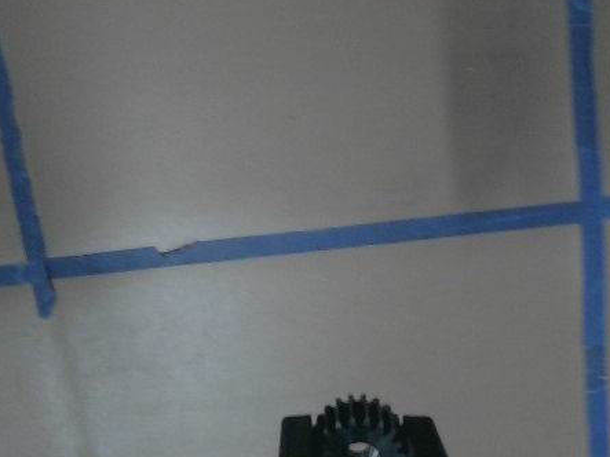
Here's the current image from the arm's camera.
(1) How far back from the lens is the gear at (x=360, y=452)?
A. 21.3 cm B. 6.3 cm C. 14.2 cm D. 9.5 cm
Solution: C
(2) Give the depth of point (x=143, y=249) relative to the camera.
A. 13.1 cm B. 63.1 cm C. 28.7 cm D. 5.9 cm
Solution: C
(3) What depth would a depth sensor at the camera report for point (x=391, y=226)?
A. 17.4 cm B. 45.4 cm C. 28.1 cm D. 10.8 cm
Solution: C
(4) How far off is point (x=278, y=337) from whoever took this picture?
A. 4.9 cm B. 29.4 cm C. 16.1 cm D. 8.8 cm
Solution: B
